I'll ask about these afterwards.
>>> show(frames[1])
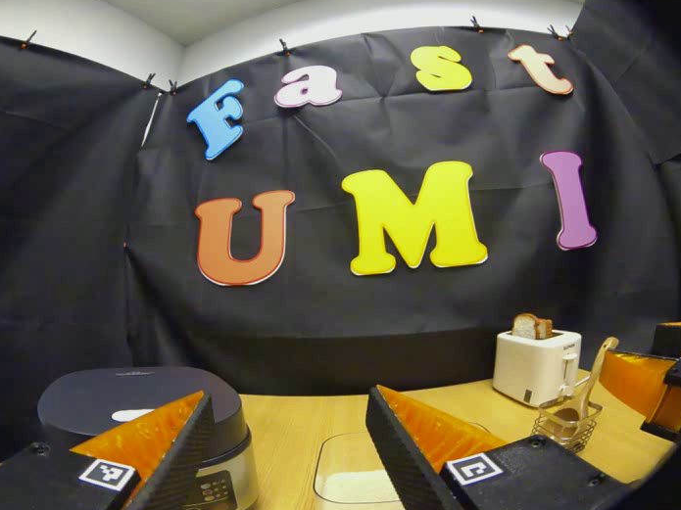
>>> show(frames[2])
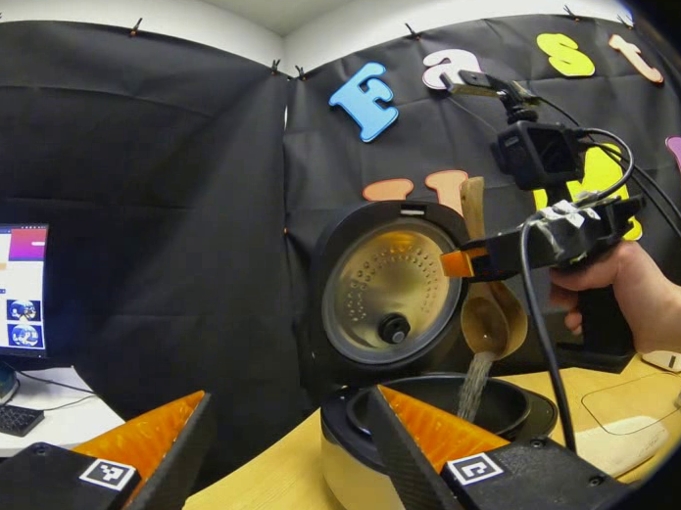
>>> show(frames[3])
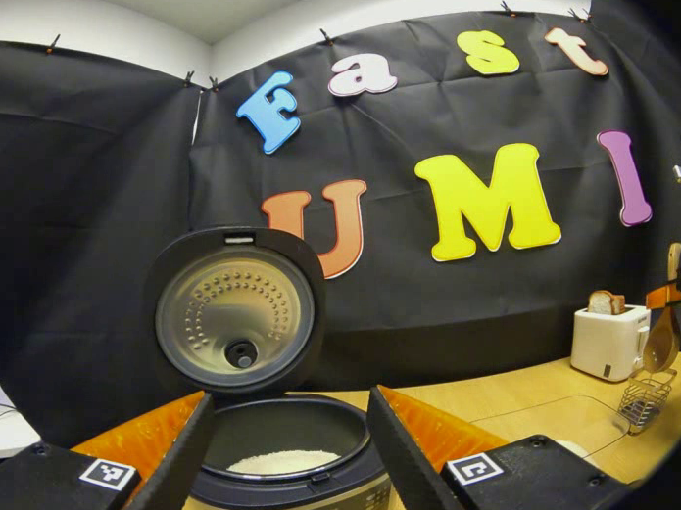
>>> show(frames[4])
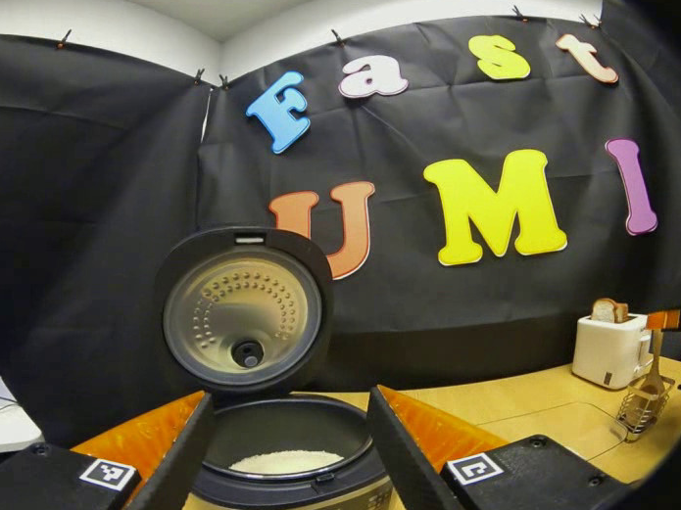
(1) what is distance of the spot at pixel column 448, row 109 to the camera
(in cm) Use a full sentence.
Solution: Measured from the camera, the spot at pixel column 448, row 109 is 70.6 cm away.
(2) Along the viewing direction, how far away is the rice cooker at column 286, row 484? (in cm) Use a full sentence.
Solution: The camera's distance to the rice cooker at column 286, row 484 comes out to 16.5 cm.
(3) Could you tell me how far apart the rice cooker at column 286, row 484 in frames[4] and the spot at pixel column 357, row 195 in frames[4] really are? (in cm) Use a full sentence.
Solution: The rice cooker at column 286, row 484 in frames[4] and the spot at pixel column 357, row 195 in frames[4] are 73.4 cm apart.
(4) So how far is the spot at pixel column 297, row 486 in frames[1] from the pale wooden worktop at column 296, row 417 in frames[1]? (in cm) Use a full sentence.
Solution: From the spot at pixel column 297, row 486 in frames[1] to the pale wooden worktop at column 296, row 417 in frames[1] it is 25.0 cm.
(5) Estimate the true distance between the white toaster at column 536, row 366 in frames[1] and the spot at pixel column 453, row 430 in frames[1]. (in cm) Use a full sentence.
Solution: The straight-line distance between the white toaster at column 536, row 366 in frames[1] and the spot at pixel column 453, row 430 in frames[1] is 50.1 cm.
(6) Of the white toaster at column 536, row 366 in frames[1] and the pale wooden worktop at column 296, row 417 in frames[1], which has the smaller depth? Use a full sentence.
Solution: In the depth comparison of the white toaster at column 536, row 366 in frames[1] and the pale wooden worktop at column 296, row 417 in frames[1], the closer one is the white toaster.
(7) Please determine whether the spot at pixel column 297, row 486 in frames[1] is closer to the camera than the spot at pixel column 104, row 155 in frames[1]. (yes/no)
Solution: Yes.
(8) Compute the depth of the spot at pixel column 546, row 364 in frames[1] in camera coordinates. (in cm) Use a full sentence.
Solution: From where the picture was taken, the spot at pixel column 546, row 364 in frames[1] is about 43.8 cm away.
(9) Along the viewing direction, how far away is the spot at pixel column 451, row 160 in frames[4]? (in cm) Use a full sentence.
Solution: Measured from the camera, the spot at pixel column 451, row 160 in frames[4] is 69.5 cm away.
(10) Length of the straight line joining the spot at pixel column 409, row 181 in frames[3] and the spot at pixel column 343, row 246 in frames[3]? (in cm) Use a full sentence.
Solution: The 3D distance between the spot at pixel column 409, row 181 in frames[3] and the spot at pixel column 343, row 246 in frames[3] comes to 24.6 cm.
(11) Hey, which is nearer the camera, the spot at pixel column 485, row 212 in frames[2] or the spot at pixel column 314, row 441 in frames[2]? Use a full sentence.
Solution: Comparing the spot at pixel column 485, row 212 in frames[2] and the spot at pixel column 314, row 441 in frames[2], the smaller distance from the camera belongs to the spot at pixel column 314, row 441 in frames[2].
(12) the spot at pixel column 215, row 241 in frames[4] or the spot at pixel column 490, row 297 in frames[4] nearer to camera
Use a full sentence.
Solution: From the camera's viewpoint, the closer of the spot at pixel column 215, row 241 in frames[4] and the spot at pixel column 490, row 297 in frames[4] is the spot at pixel column 215, row 241 in frames[4].
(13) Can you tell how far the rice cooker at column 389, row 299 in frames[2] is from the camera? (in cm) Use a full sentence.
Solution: The camera is separated from the rice cooker at column 389, row 299 in frames[2] by 35.6 cm.
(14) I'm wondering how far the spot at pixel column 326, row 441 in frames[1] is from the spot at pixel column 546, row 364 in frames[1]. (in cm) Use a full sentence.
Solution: As the crow flies, the spot at pixel column 546, row 364 in frames[1] to the spot at pixel column 326, row 441 in frames[1] is 41.4 cm.
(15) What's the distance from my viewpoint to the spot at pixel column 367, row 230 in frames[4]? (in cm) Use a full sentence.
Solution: From the look of it, the spot at pixel column 367, row 230 in frames[4] is 77.1 cm from the camera.
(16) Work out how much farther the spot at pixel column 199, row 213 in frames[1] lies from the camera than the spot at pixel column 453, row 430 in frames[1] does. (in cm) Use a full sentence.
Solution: From the camera, the spot at pixel column 199, row 213 in frames[1] is more distant than the spot at pixel column 453, row 430 in frames[1] by 74.5 cm.
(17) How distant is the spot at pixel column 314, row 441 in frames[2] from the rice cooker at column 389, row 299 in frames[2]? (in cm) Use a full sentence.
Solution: The estimated distance from the spot at pixel column 314, row 441 in frames[2] to the rice cooker at column 389, row 299 in frames[2] is 29.2 cm.
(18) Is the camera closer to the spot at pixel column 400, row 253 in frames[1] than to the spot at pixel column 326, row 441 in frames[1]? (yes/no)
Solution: No.
